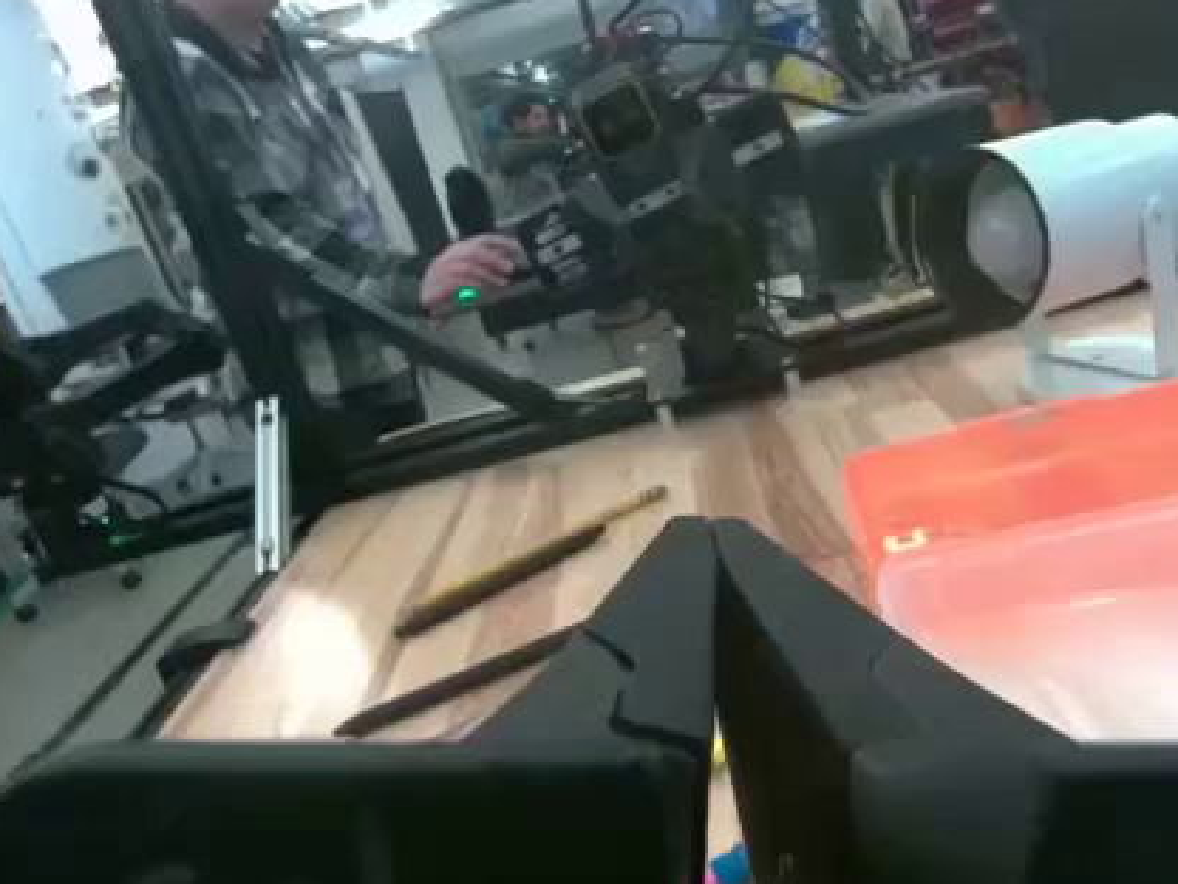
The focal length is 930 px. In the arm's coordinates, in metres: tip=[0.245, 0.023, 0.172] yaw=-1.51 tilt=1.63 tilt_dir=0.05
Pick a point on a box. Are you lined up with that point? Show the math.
Box: at (1117, 471)
Going straight down, the gripper lands: below the picture
Offset right in the picture ≈ 0.207 m
Offset up in the picture ≈ 0.345 m
Picture right, in the arm's axes = (cos(yaw), sin(yaw)) = (cos(-1.51), sin(-1.51)) = (0.061, -0.998)
Picture up, in the arm's axes = (-sin(yaw), cos(yaw)) = (0.998, 0.061)
Move = offset right · picture right + offset up · picture up = 0.207 · (0.061, -0.998) + 0.345 · (0.998, 0.061) = (0.357, -0.186) m
New position = tip + move = (0.245, 0.023) + (0.357, -0.186) = (0.602, -0.163) m
Length of the move = √(0.357² + (-0.186)²) = 0.403 m
Lined up (within 0.02 m)? 0.403 ≥ 0.02, so no
